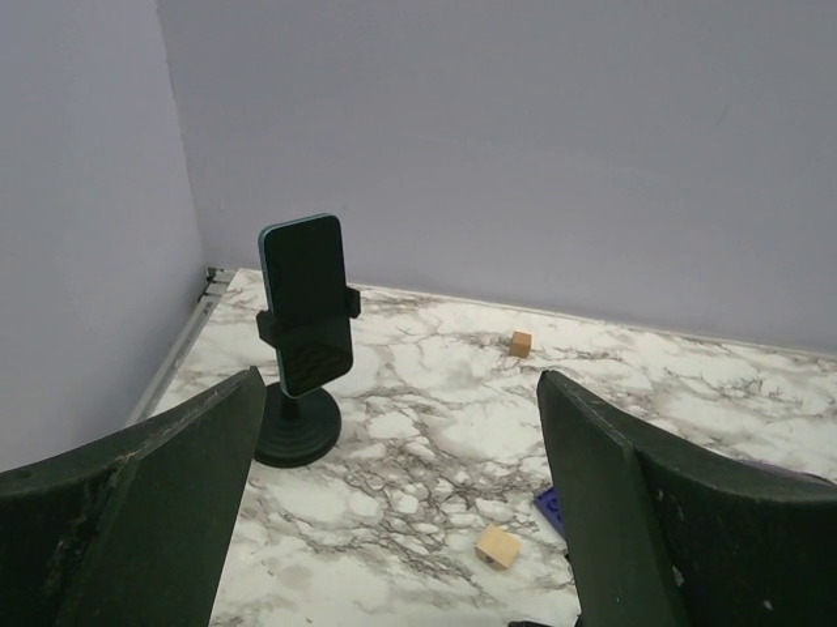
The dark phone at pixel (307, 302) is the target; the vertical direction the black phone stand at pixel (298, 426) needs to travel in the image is up.
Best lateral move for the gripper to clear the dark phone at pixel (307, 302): right.
